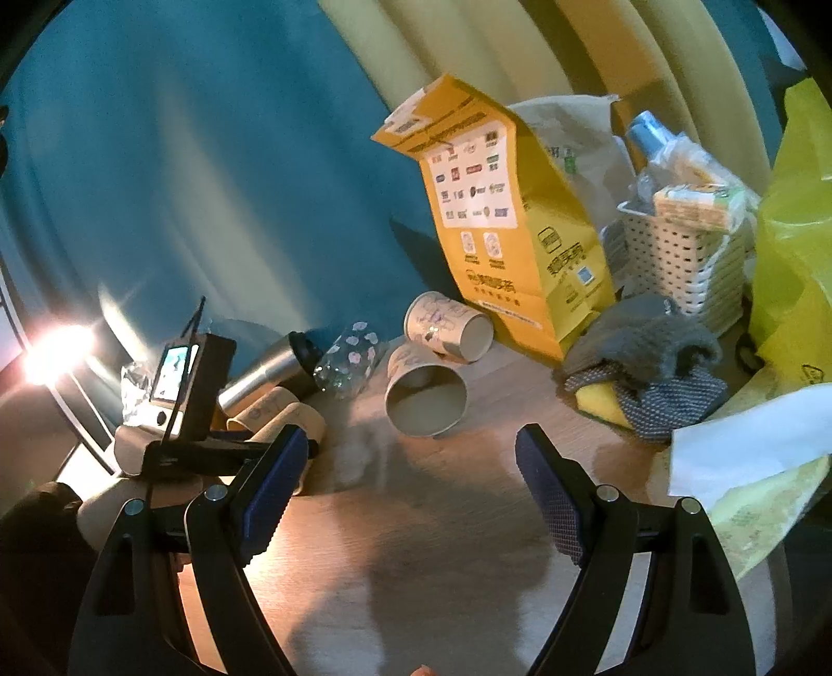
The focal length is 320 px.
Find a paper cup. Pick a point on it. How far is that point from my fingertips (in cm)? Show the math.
Where the fingertips would meet: at (414, 429), depth ≈ 12.9 cm
Paper cup: at (440, 322), depth ≈ 34.0 cm
Ahead = object depth − fingertip depth = 34.0 − 12.9 = 21.1 cm
Right of the fingertips ≈ 3.0 cm
Down from the fingertips ≈ -5.6 cm
Straight-line distance = √(ahead² + right² + down²) = √(21.1² + 3.0² + (-5.6)²) = 22.0 cm
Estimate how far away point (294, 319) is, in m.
0.460
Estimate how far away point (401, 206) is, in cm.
41.1
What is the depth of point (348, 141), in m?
0.357
